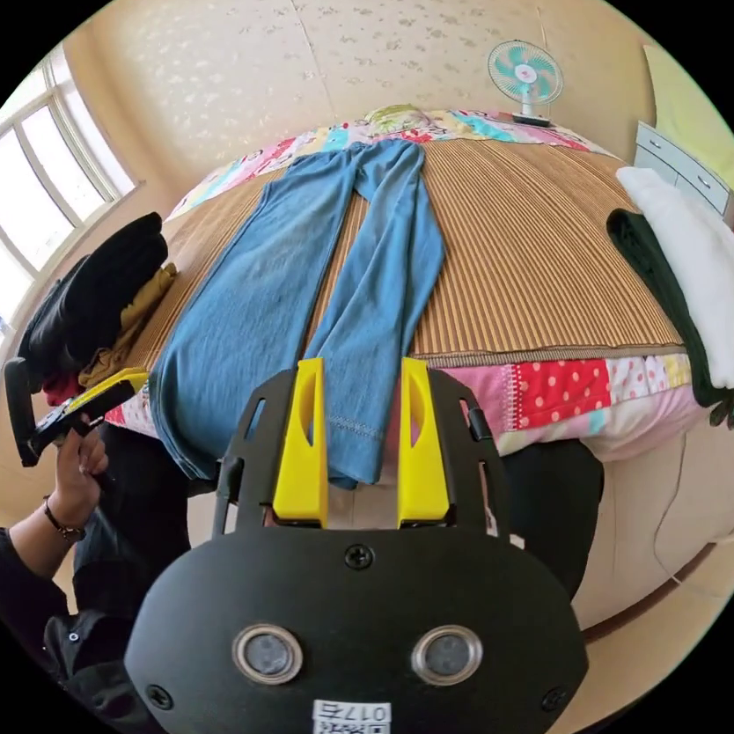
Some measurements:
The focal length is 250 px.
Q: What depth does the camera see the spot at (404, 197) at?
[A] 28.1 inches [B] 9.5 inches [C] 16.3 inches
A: C
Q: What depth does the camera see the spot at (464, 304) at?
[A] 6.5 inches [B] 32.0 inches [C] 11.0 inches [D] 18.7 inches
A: C
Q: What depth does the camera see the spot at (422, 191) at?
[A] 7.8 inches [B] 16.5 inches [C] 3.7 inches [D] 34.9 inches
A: B
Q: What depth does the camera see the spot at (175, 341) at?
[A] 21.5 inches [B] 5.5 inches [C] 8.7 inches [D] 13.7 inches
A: D
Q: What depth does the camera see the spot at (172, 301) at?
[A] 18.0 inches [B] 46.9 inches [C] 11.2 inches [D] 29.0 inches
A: A
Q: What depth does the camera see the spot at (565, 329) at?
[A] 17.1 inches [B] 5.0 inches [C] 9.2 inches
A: C
